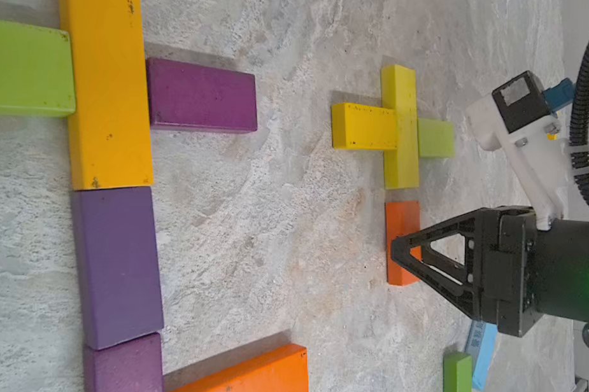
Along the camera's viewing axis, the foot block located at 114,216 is 17.3cm out.
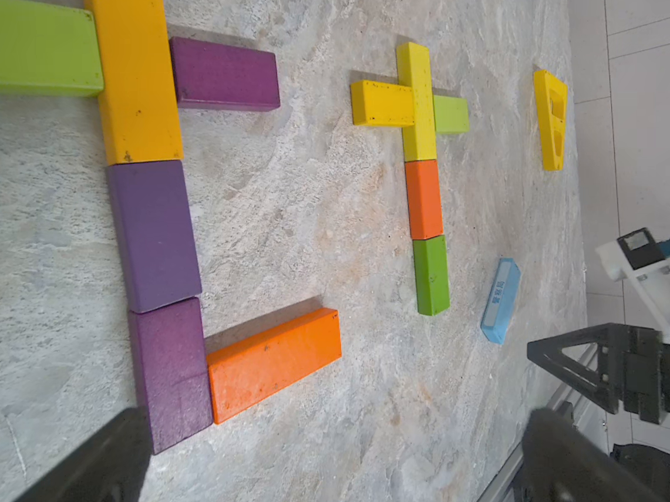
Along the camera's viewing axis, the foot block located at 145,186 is 16.9cm out.
